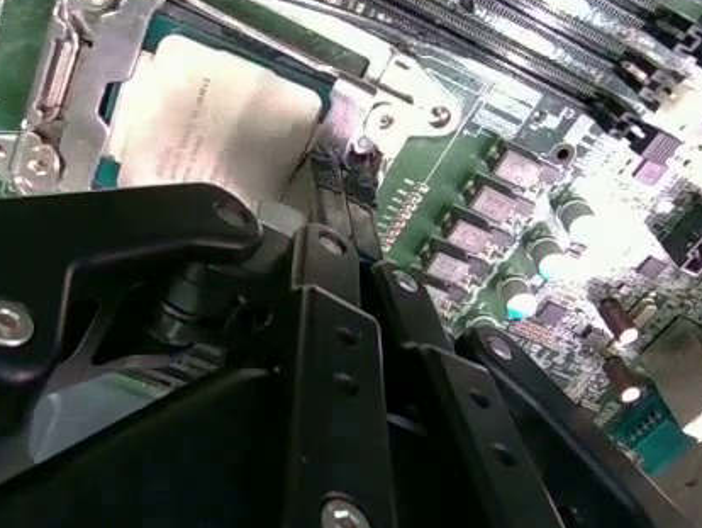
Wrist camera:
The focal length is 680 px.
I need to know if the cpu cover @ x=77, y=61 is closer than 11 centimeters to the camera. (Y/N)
N

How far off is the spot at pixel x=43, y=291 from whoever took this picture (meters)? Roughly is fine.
about 0.07 meters

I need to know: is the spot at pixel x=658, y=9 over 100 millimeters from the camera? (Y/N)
Y

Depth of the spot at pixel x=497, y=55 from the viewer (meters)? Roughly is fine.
about 0.15 meters

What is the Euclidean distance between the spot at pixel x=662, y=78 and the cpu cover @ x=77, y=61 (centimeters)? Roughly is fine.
about 12 centimeters

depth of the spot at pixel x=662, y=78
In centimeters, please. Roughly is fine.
about 14 centimeters

